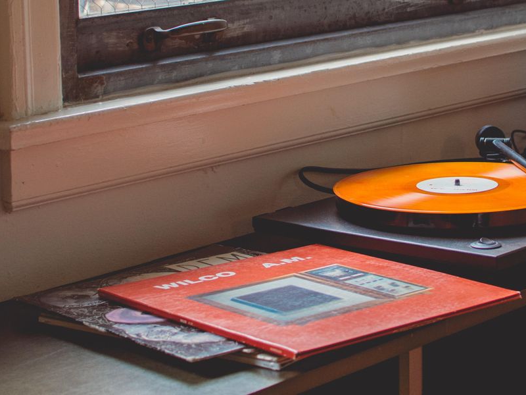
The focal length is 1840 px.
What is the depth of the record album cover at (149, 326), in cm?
195.3
